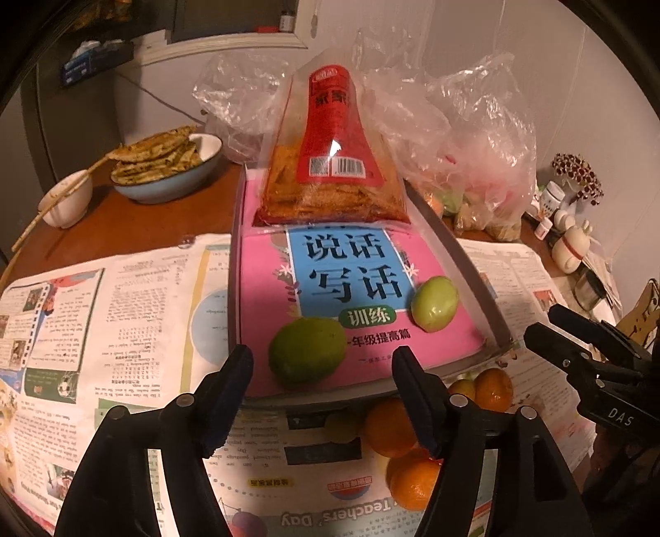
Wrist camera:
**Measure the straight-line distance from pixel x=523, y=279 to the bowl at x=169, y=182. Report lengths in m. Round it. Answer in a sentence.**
The segment joining pixel x=523, y=279 and the bowl at x=169, y=182 has a length of 0.51 metres.

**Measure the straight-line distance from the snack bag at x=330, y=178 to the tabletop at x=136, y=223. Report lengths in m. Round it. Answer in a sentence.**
The segment joining the snack bag at x=330, y=178 and the tabletop at x=136, y=223 has a length of 0.25 metres.

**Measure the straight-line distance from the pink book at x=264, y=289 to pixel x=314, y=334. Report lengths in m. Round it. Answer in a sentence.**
The segment joining the pink book at x=264, y=289 and pixel x=314, y=334 has a length of 0.08 metres.

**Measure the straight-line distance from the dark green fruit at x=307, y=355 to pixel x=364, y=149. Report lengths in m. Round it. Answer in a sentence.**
The segment joining the dark green fruit at x=307, y=355 and pixel x=364, y=149 has a length of 0.24 metres.

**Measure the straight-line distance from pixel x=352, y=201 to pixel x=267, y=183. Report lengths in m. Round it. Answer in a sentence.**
The segment joining pixel x=352, y=201 and pixel x=267, y=183 has a length of 0.10 metres.

